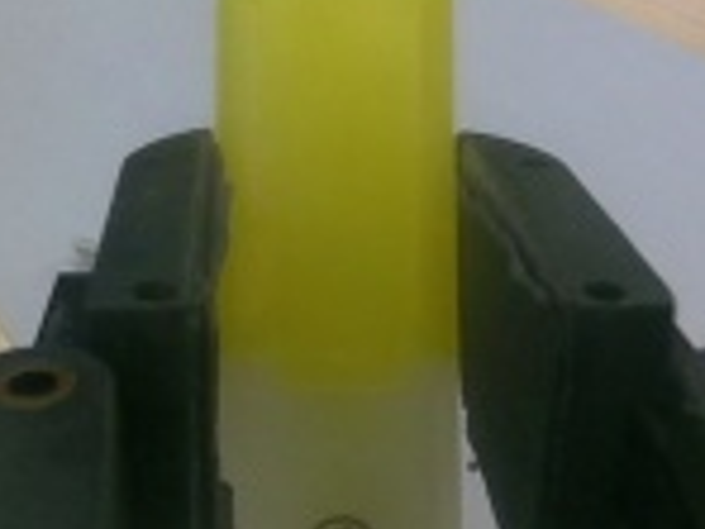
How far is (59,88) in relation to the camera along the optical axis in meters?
0.376

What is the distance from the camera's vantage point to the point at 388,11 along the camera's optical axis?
0.271 ft

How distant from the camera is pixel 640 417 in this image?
3.00 inches

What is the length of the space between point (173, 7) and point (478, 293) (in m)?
0.357

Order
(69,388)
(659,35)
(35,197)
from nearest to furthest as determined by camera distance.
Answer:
1. (69,388)
2. (35,197)
3. (659,35)

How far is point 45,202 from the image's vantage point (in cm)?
33.2

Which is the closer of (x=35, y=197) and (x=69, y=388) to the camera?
(x=69, y=388)

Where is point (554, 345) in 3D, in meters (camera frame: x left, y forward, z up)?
(-0.014, 0.075, -0.005)

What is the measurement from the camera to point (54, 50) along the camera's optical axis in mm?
395

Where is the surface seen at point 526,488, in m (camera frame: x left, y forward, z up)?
(-0.013, 0.082, -0.017)

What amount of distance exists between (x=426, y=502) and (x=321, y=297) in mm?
18

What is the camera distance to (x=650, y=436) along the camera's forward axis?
75 millimetres

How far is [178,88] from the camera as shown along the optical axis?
0.378m

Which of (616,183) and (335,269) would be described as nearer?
(335,269)

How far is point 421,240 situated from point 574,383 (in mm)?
17

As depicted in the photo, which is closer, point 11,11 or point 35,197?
point 35,197

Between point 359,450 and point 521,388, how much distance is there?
0.044 ft

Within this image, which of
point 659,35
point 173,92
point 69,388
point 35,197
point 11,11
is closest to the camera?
point 69,388

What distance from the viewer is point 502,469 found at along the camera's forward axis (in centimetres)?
8.7

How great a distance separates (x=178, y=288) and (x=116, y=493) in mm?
16

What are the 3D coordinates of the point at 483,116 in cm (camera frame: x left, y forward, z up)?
(-4.5, 37.0, 5.3)

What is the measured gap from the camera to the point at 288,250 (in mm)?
84
